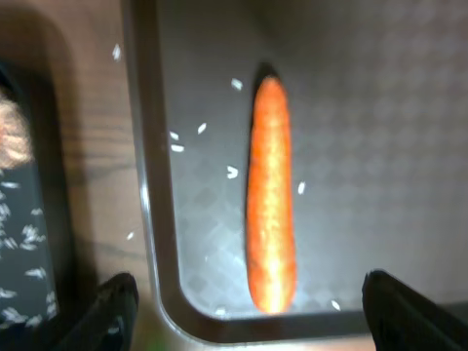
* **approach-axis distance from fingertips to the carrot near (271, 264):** 7.0 cm.
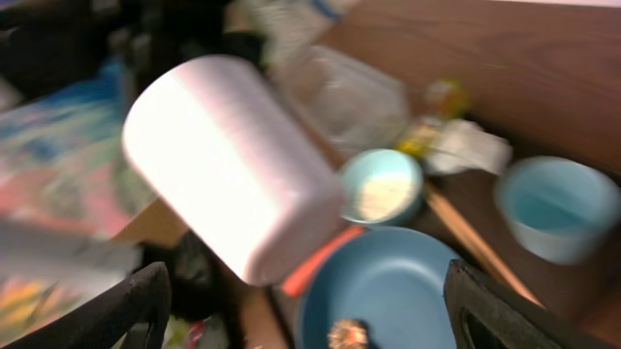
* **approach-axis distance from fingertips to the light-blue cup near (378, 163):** 36.5 cm.
